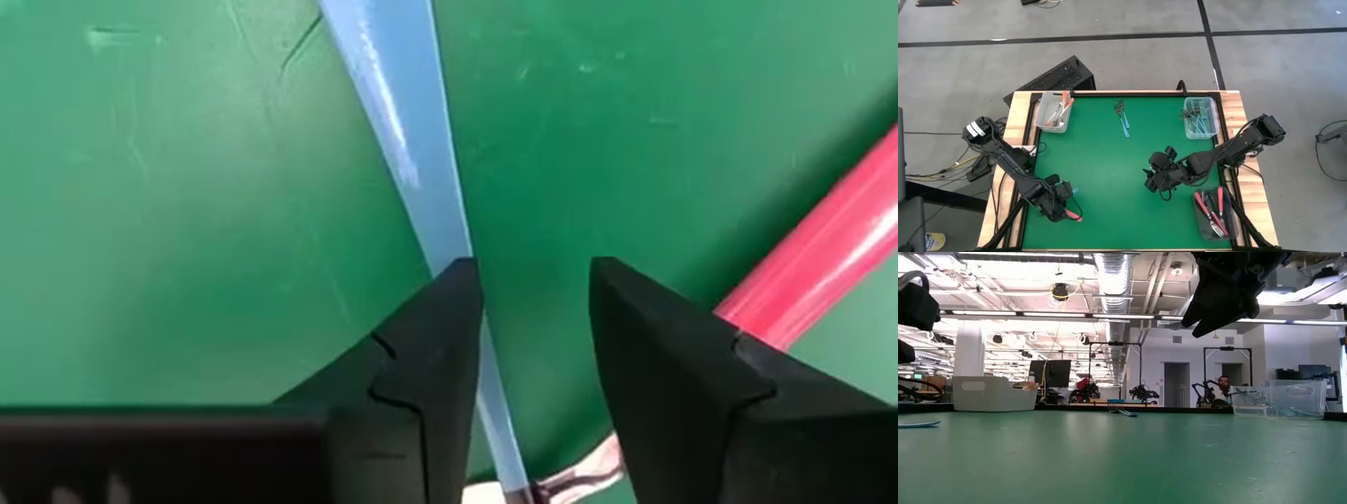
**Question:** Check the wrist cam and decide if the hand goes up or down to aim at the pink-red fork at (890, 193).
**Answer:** up

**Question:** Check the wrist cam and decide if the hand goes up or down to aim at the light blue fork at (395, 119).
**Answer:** up

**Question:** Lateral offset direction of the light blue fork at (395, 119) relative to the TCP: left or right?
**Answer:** left

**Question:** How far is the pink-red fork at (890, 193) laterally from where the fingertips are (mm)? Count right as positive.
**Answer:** +62

